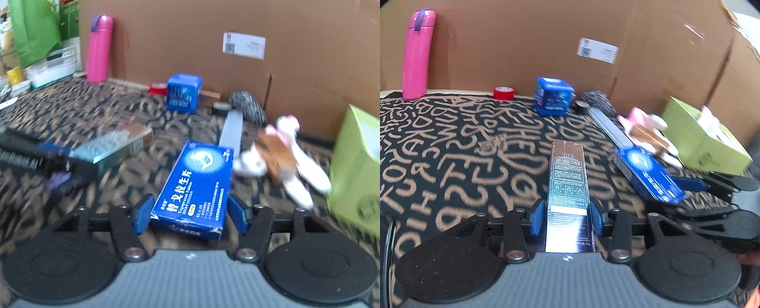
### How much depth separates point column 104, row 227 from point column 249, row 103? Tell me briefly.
239 millimeters more distance.

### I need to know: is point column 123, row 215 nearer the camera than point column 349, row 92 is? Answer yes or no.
yes

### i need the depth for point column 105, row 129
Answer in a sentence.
It's about 276 millimeters away.

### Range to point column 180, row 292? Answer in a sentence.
It's 41 millimeters away.

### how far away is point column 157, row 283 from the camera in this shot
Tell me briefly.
Depth: 44 millimeters.

